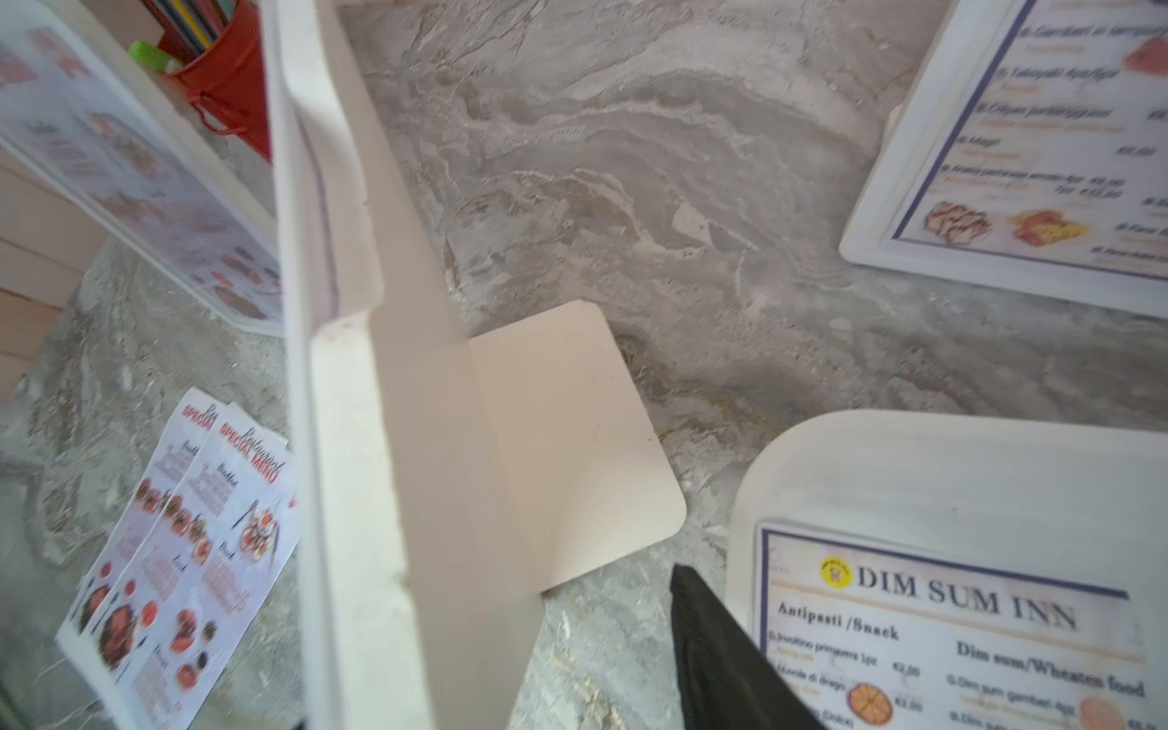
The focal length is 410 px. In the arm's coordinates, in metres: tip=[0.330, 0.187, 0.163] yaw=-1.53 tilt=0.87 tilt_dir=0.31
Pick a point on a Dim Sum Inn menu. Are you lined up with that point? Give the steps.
Dim Sum Inn menu: pixel (898, 640)
Where the gripper would land if lowered vertically: (642, 556)
Error right in the picture ≈ 0.114 m
Error up in the picture ≈ -0.029 m
Picture right, in the arm's axes = (cos(yaw), sin(yaw)) = (cos(-1.53), sin(-1.53)) = (0.041, -0.999)
Picture up, in the arm's axes = (-sin(yaw), cos(yaw)) = (0.999, 0.041)
Move = error right × picture right + error up × picture up = 0.114 × (0.041, -0.999) + (-0.029) × (0.999, 0.041) = (-0.024, -0.115) m
New position = tip + move = (0.330, 0.187) + (-0.024, -0.115) = (0.306, 0.072) m
Distance to move = √((-0.024)² + (-0.115)²) = 0.117 m
Lined up (within 0.02 m)? 0.117 ≥ 0.02, so no
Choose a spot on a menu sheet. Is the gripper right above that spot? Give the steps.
Menu sheet: pixel (1044, 184)
Where the gripper would land if lowered vertically: (642, 556)
Error right in the picture ≈ 0.191 m
Error up in the picture ≈ 0.147 m
Picture right, in the arm's axes = (cos(yaw), sin(yaw)) = (cos(-1.53), sin(-1.53)) = (0.041, -0.999)
Picture up, in the arm's axes = (-sin(yaw), cos(yaw)) = (0.999, 0.041)
Move = error right × picture right + error up × picture up = 0.191 × (0.041, -0.999) + 0.147 × (0.999, 0.041) = (0.155, -0.185) m
New position = tip + move = (0.330, 0.187) + (0.155, -0.185) = (0.485, 0.002) m
Distance to move = √(0.155² + (-0.185)²) = 0.241 m
Lined up (within 0.02 m)? 0.241 ≥ 0.02, so no
